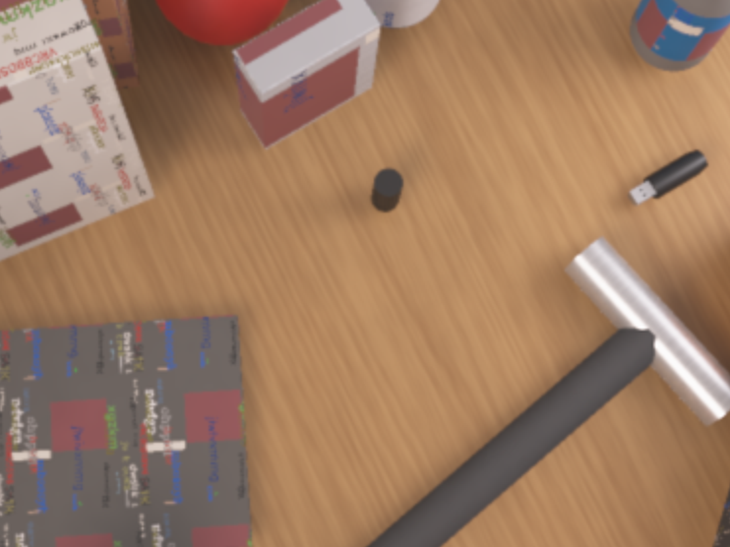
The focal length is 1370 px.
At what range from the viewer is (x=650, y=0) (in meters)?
0.742

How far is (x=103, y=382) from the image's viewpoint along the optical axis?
2.341 ft

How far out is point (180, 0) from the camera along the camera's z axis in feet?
2.360

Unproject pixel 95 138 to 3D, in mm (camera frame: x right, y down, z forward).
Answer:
(-125, -62, 636)

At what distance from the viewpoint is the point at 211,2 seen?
715 mm

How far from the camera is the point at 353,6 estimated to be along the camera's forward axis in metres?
0.690

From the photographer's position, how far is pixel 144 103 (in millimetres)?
764

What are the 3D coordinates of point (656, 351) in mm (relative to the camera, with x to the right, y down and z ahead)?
(151, 41, 721)

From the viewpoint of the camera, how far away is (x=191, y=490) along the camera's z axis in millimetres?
702

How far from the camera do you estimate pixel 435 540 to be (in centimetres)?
69.2

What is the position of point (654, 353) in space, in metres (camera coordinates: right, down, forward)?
(0.150, 0.042, 0.721)

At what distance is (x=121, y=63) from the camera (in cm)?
73.1
